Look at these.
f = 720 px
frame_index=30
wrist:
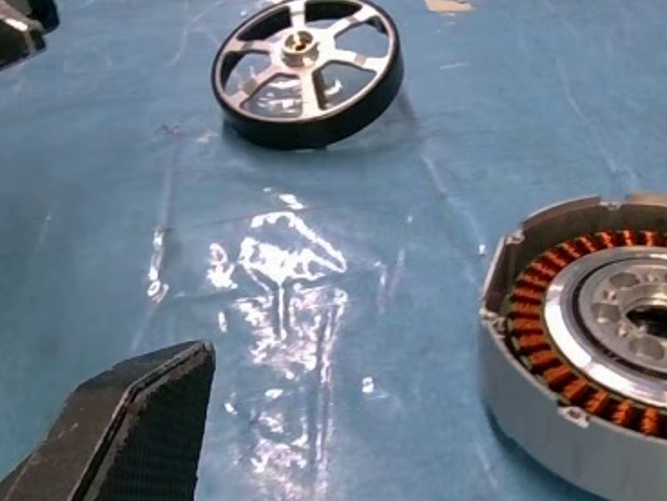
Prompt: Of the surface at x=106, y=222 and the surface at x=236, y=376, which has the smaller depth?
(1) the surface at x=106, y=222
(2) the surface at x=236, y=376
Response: (2)

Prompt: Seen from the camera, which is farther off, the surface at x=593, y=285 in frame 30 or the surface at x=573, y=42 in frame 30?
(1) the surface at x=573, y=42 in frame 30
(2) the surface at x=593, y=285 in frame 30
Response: (1)

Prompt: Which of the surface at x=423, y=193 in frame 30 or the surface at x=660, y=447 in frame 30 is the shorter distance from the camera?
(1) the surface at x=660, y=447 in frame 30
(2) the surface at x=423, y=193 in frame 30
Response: (1)

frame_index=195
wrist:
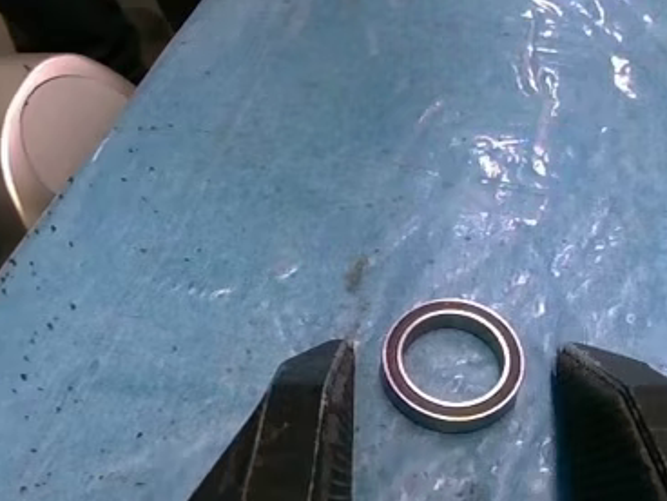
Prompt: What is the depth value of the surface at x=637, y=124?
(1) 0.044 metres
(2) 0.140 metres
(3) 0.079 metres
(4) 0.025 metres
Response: (2)

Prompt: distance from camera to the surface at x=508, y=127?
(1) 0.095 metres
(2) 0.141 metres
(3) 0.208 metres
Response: (2)

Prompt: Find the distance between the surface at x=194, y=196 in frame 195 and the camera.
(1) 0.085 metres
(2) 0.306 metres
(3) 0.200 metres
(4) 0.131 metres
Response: (4)

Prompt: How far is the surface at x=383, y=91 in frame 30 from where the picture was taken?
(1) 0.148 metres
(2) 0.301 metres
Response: (2)

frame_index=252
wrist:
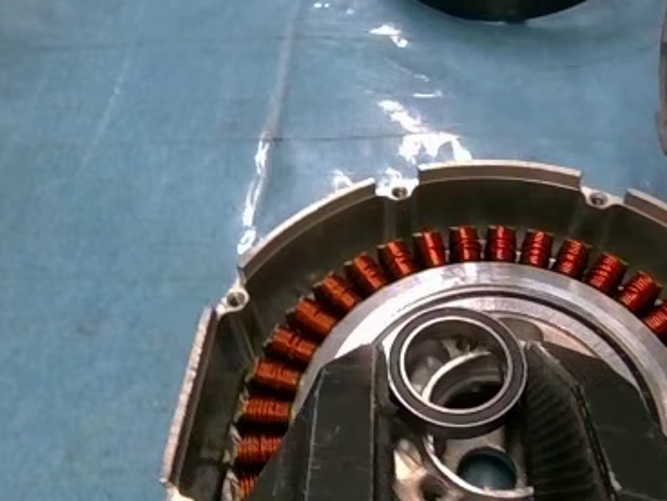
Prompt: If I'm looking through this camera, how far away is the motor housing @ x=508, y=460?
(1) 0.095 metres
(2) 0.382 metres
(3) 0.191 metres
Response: (1)

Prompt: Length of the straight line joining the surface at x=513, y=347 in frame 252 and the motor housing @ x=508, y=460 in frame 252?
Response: 0.016 metres

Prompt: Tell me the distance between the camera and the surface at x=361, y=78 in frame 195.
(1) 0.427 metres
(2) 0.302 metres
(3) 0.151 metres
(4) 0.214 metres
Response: (3)

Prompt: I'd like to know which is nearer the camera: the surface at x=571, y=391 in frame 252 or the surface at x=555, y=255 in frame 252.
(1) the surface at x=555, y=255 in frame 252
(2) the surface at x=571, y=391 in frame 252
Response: (2)

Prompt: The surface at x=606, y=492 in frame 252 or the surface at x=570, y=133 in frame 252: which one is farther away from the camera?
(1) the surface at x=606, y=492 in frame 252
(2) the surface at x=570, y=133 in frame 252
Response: (2)

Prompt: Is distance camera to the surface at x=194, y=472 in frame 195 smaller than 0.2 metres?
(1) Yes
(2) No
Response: (1)

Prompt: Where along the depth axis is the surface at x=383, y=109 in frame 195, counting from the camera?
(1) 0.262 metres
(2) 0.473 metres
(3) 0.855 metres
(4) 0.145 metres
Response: (4)

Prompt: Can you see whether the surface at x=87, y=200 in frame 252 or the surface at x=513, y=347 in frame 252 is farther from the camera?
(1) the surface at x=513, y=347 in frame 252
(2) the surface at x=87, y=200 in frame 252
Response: (2)

